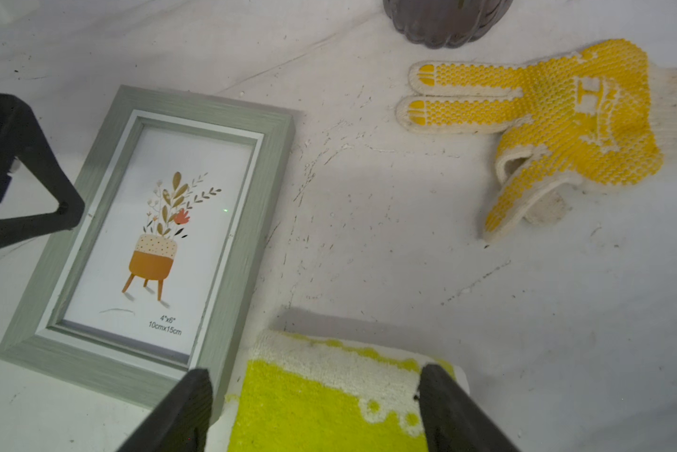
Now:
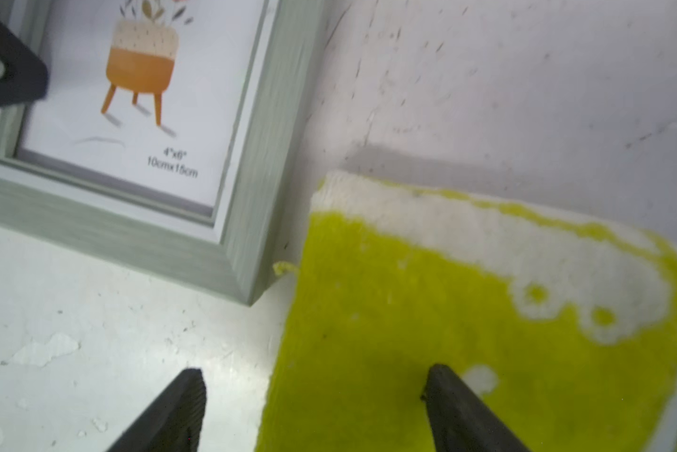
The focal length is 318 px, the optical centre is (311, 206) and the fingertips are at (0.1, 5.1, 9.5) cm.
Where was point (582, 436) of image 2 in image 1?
out of view
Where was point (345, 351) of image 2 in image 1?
out of view
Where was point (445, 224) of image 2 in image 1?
[324, 364]
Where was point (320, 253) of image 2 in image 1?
[251, 387]
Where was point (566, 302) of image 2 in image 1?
[390, 411]
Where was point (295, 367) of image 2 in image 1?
out of view
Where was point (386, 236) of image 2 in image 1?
[289, 374]
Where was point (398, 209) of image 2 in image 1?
[297, 355]
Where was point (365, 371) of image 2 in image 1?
out of view
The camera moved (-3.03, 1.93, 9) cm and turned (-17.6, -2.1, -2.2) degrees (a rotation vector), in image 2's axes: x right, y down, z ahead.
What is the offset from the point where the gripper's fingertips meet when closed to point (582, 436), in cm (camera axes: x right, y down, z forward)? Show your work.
Match in image 1: out of view, so can't triangulate
Depth by eye ≈ 9.6 cm
Right of the camera ≈ 8.2 cm
Down from the camera ≈ 6.5 cm
From the fingertips = (right, down, depth) − fingertips = (8.2, 6.5, 9.6) − (0.1, 5.1, 9.5) = (8.1, 1.4, 0.1) cm
If I closed now, would that point be between the fingertips? no
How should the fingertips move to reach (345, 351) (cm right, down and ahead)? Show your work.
Match in image 1: out of view, so can't triangulate
Depth by eye ≈ 10.0 cm
Right of the camera ≈ 1.1 cm
Down from the camera ≈ 4.3 cm
From the fingertips = (right, down, depth) − fingertips = (1.1, 4.3, 10.0) − (0.1, 5.1, 9.5) = (1.0, -0.8, 0.5) cm
If I closed now, would that point be between the fingertips? maybe
